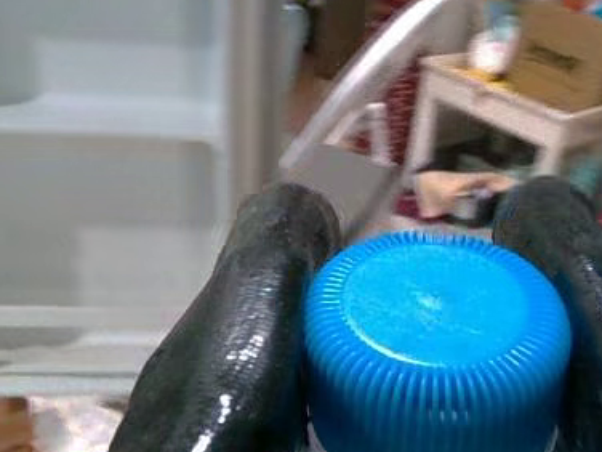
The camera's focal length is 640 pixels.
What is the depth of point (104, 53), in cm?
63.6
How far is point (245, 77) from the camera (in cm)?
60.3
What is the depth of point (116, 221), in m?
0.732
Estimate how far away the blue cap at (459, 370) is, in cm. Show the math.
Real span: about 2.6 cm
Opposite edges: (308, 360), (562, 378)
Apparent span = sqrt((562 - 308)^2 + (378 - 360)^2) = 255 px
Depth = focal length * real span / apparent span = 640 * 2.6 / 255 = 6.5 cm
